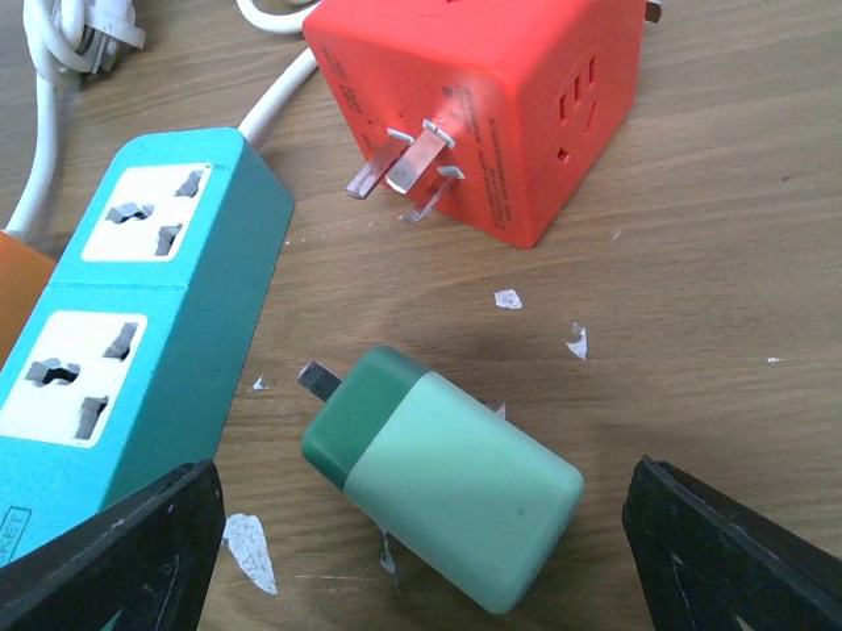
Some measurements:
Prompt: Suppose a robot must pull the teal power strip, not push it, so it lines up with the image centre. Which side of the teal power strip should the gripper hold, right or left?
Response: right

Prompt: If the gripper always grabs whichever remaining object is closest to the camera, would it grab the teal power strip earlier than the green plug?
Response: no

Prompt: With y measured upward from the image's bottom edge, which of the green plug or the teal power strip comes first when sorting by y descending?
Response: the teal power strip

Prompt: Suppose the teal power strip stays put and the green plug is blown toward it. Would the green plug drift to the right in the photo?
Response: no

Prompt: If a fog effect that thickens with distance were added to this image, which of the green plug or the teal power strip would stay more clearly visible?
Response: the green plug

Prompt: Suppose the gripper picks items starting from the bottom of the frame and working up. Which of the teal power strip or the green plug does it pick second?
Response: the teal power strip

